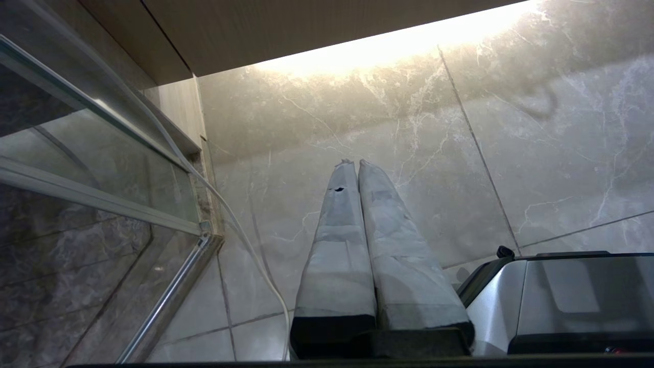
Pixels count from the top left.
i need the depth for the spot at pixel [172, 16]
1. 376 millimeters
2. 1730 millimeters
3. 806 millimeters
1.

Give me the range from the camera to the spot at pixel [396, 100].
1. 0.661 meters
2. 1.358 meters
1.

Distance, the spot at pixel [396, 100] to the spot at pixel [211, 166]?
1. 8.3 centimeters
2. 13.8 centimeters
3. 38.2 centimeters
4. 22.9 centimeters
3.

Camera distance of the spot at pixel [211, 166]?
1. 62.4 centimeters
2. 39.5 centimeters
1.

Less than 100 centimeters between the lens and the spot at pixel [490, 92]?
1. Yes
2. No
1.

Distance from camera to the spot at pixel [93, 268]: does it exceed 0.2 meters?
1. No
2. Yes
2.

